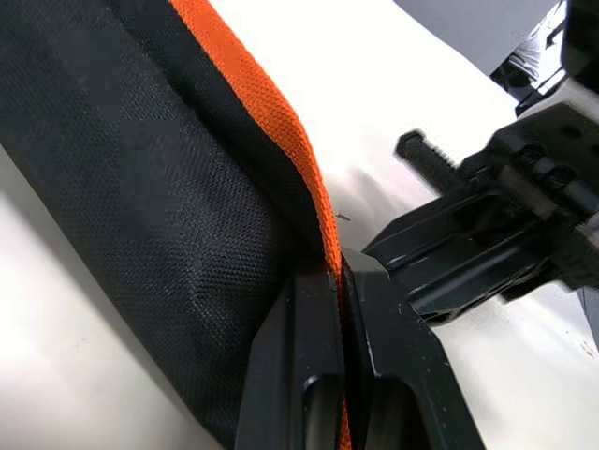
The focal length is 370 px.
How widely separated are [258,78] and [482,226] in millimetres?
78

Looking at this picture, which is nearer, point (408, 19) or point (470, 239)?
point (470, 239)

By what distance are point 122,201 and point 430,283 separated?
0.080m

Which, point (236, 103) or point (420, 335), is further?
point (236, 103)

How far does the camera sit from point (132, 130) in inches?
3.51

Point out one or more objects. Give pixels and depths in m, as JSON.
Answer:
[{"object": "tool roll", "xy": [140, 188], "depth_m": 0.084}]

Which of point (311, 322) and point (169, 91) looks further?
point (169, 91)

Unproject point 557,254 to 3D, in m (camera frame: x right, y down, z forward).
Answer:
(0.081, 0.009, 0.114)

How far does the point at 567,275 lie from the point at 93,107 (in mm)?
144

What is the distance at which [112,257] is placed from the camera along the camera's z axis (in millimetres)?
83

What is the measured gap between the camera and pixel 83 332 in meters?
0.083

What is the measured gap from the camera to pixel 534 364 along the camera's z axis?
0.166 metres

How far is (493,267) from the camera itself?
4.15 inches

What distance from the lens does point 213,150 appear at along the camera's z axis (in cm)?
9.7

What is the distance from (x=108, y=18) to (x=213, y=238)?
0.240 ft

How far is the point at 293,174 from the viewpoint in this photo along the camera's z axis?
93mm

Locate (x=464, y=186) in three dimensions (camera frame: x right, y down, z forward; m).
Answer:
(0.054, -0.013, 0.122)

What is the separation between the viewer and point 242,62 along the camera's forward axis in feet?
0.314
